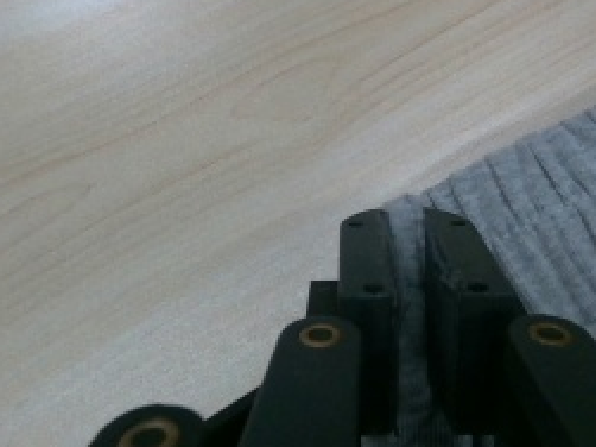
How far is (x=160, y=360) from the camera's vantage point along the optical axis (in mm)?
118

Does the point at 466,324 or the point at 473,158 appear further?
the point at 473,158

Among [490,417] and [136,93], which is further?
[136,93]

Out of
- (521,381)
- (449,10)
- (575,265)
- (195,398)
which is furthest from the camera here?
(449,10)

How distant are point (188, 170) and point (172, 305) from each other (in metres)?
0.034

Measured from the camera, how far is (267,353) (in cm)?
11.6

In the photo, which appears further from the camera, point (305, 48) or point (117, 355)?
point (305, 48)

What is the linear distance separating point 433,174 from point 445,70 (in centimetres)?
3.2

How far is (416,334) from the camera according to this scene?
0.299ft

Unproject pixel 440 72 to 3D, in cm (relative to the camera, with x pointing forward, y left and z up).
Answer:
(13.4, -3.8, 4.1)

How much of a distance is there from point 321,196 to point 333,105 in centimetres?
2.5

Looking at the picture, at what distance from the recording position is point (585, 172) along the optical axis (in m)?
0.100

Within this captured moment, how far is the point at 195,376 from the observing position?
11.6cm

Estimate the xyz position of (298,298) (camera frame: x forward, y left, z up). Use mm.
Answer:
(119, 0, -17)

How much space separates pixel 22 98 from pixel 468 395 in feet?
0.433

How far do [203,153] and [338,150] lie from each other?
3.4 cm

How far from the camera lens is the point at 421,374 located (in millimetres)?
89

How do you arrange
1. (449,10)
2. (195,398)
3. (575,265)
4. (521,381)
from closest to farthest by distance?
1. (521,381)
2. (575,265)
3. (195,398)
4. (449,10)

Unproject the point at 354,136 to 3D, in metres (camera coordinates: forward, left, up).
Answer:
(0.131, -0.015, 0.022)

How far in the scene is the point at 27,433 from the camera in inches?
4.57

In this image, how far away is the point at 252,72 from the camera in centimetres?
13.9

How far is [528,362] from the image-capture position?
61mm
